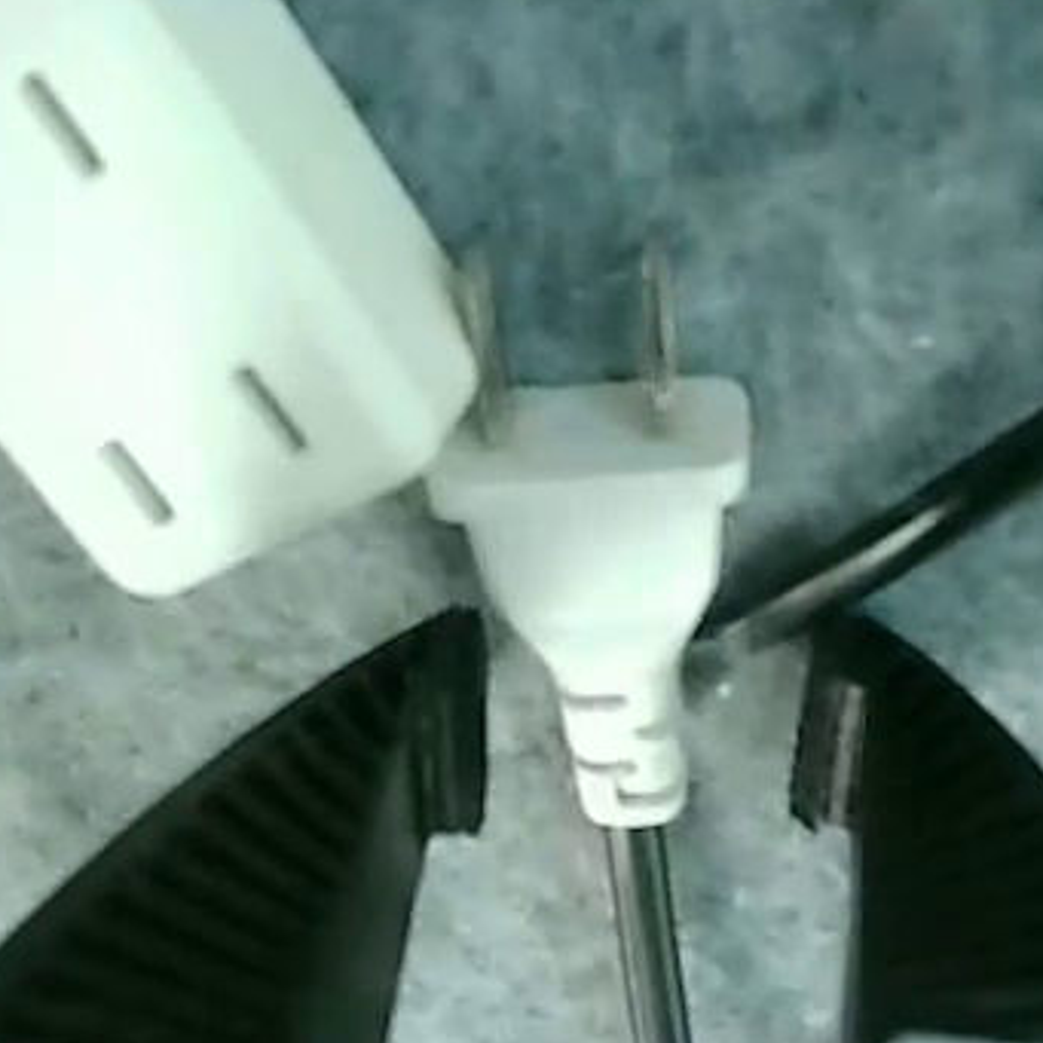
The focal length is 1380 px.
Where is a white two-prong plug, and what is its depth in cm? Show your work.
Position in the image: (601, 497)
Opposite edges: (498, 616), (744, 492)
Span in the image = sqrt((744 - 498)**2 + (616 - 492)**2) = 275 px
True span ~ 2.1 cm
Depth = focal length * true span / span in the image = 1380 * 2.1 / 275 = 10.5 cm
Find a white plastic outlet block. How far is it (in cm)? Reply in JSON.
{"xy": [87, 169], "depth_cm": 8.1}
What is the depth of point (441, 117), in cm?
9.6
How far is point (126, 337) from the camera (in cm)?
8.5
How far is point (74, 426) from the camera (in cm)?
8.9
